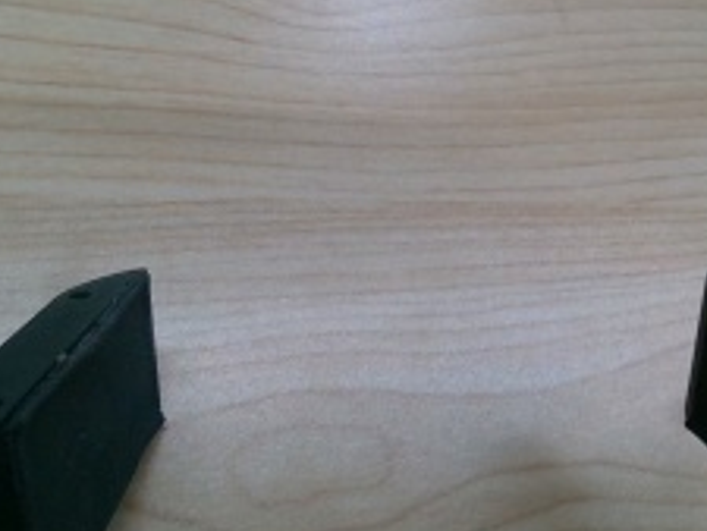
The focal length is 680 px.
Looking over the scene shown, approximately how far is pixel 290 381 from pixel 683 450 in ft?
0.23

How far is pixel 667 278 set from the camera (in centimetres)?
13.4

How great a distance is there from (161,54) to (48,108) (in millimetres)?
24

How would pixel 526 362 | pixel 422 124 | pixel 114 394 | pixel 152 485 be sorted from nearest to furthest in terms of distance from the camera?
1. pixel 114 394
2. pixel 152 485
3. pixel 526 362
4. pixel 422 124

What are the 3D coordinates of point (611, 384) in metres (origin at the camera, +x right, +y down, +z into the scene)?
(0.046, 0.021, 0.121)

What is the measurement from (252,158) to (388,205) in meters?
0.03

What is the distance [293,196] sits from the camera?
4.95 inches

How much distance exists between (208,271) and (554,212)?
0.226 feet

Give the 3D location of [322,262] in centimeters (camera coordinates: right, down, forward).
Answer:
(-0.5, -0.1, 12.0)

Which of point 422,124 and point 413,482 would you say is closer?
point 413,482

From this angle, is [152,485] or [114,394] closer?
[114,394]

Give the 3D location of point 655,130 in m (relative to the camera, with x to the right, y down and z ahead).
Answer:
(0.068, -0.031, 0.153)

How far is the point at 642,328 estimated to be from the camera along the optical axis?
12.7 centimetres

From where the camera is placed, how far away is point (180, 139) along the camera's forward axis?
4.97 inches

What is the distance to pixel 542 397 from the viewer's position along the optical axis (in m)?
0.12

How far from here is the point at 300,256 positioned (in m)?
0.12

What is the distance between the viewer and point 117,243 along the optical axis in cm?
11.4

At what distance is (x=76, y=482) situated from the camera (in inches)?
2.76

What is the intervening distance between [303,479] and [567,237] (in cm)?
7.0

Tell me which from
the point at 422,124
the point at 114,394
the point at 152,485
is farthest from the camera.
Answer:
the point at 422,124

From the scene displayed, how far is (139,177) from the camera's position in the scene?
0.397ft

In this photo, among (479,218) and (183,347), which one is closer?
(183,347)
